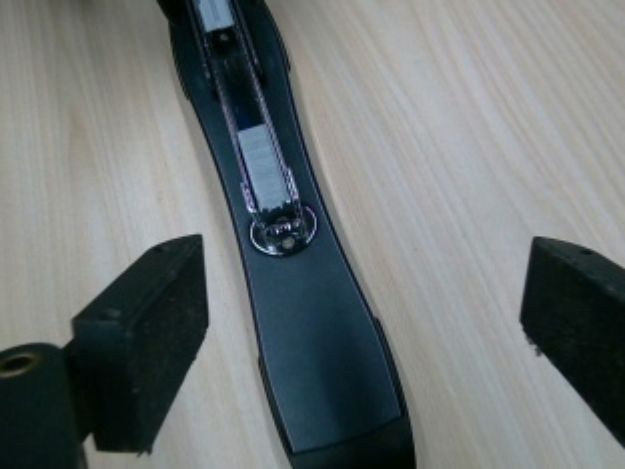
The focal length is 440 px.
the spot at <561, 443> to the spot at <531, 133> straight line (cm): 13.7
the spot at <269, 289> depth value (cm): 17.5
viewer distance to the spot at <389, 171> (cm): 20.4
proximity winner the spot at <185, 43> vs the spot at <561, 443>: spot at <561, 443>
